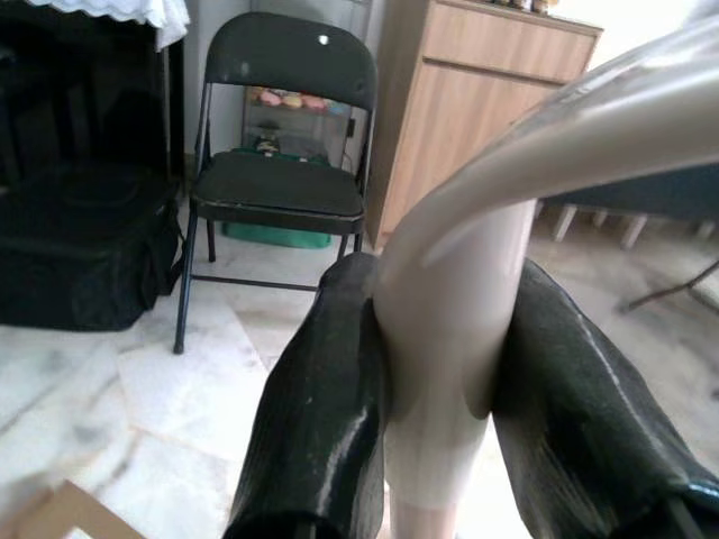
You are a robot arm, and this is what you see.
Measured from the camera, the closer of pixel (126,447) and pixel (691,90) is pixel (691,90).
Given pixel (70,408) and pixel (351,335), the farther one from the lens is pixel (70,408).
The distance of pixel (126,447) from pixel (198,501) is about eighteen centimetres.
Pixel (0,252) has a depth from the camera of ninety-one centimetres.
